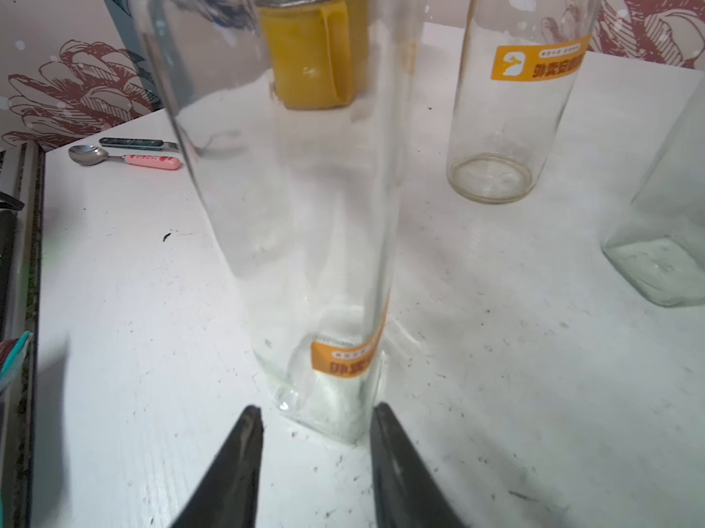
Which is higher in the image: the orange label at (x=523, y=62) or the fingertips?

the orange label at (x=523, y=62)

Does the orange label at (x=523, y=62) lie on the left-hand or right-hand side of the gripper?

right

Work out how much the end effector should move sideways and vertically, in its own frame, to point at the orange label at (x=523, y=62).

12.6 cm to the right / 8.6 cm up

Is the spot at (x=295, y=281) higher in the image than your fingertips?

yes

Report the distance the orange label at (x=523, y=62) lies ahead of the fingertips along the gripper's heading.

16.2 cm

